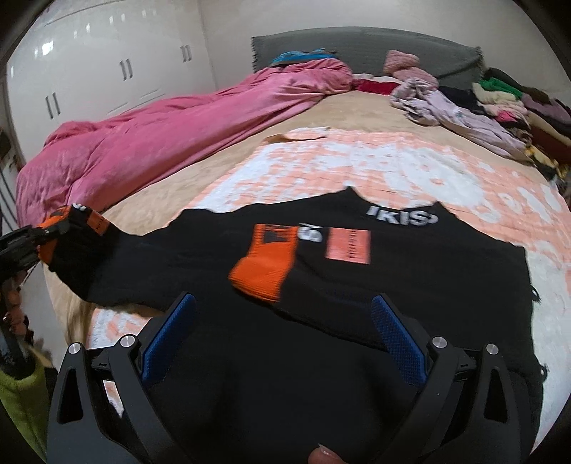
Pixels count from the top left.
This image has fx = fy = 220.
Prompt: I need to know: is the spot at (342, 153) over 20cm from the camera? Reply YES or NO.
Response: YES

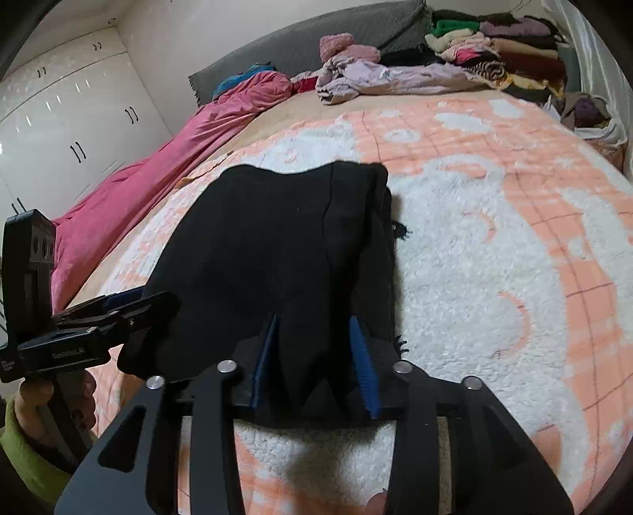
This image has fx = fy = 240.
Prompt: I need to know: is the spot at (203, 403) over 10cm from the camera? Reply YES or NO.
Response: NO

